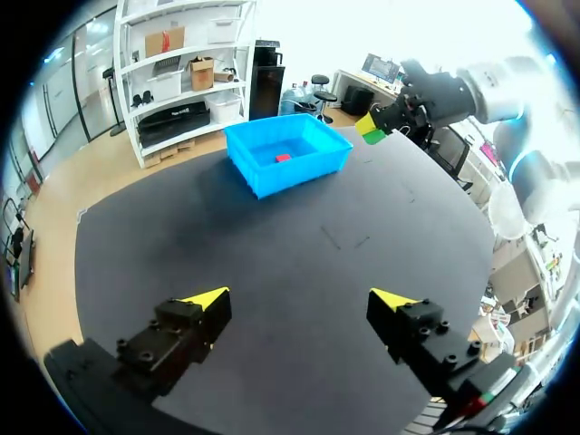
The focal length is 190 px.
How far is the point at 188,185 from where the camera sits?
12.94 inches

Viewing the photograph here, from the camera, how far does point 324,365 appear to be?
19.4cm

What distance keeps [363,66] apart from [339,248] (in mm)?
3055

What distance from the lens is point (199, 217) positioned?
29.2cm

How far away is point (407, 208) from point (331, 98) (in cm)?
209.8

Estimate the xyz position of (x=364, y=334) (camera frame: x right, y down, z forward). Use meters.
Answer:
(0.094, 0.160, 0.225)

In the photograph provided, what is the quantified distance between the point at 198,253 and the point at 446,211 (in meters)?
0.618

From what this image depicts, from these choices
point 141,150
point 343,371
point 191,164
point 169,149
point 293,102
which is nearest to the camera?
point 343,371

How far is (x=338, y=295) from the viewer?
0.257 meters

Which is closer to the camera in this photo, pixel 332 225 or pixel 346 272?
pixel 346 272

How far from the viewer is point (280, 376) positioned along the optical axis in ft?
0.584

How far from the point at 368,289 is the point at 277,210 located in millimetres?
199

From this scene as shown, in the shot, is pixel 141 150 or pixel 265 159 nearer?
pixel 265 159

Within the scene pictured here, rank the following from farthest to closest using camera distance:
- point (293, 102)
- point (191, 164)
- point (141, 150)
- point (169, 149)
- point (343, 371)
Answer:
point (293, 102)
point (169, 149)
point (141, 150)
point (191, 164)
point (343, 371)

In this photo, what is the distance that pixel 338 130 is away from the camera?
1.844 ft

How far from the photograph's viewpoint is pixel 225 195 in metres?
0.329

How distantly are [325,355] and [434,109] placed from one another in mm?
349

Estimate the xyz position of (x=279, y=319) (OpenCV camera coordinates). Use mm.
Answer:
(-25, 127, 225)

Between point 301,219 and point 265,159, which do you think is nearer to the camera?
point 301,219

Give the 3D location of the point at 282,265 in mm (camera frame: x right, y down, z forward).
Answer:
(-24, 62, 271)

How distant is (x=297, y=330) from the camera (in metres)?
0.219

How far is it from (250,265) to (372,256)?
0.199 metres

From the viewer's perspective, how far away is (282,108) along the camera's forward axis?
76.68 inches
